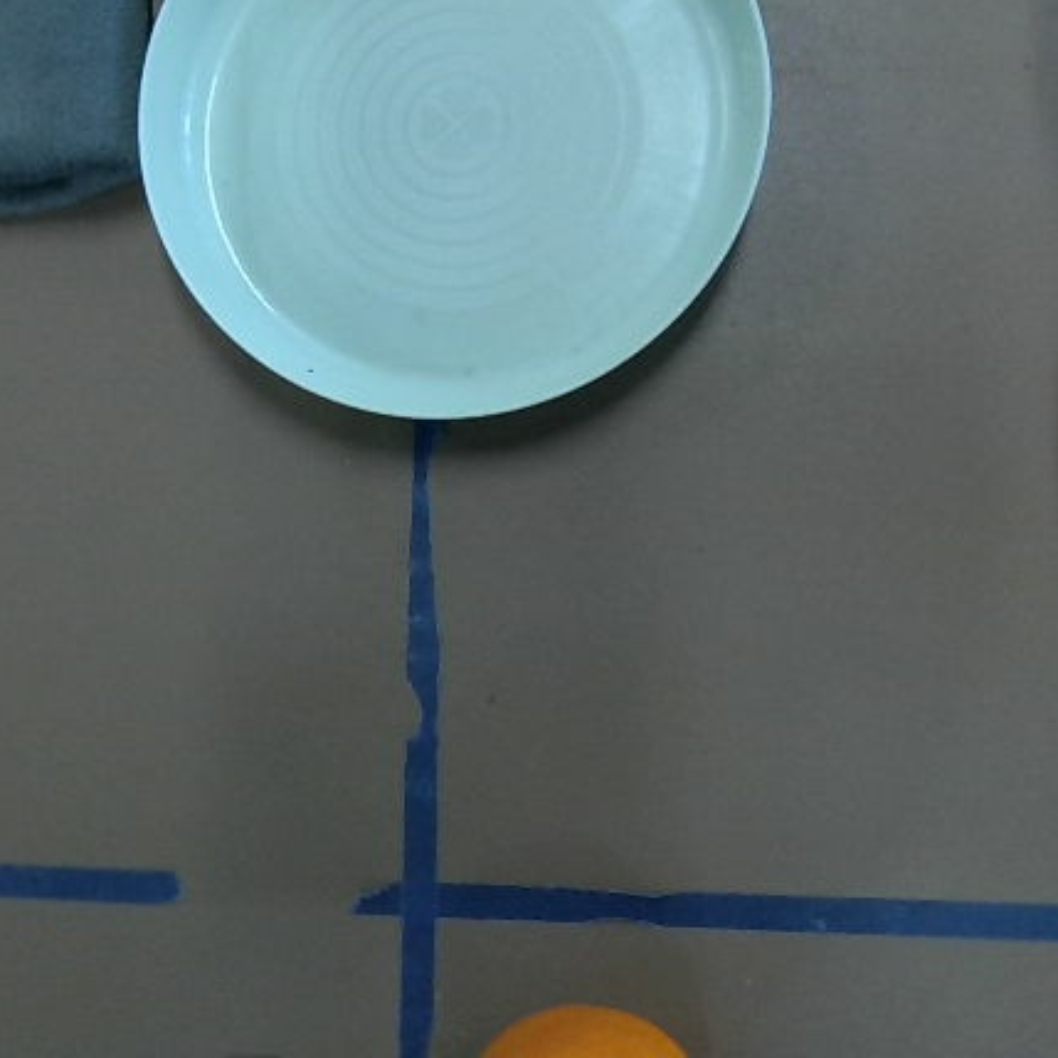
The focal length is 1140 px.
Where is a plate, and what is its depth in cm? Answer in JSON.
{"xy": [457, 109], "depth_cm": 35.1}
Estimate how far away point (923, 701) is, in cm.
32.3
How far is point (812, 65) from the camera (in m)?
0.344
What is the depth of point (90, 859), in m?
0.341
